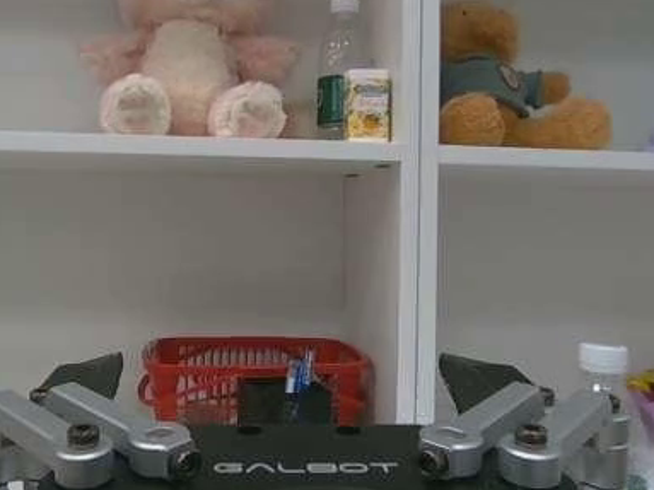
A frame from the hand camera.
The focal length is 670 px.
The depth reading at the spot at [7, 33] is 80.4 cm.
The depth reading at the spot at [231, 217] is 87.0 cm.
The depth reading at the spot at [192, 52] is 72.3 cm.
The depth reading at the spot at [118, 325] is 84.5 cm.
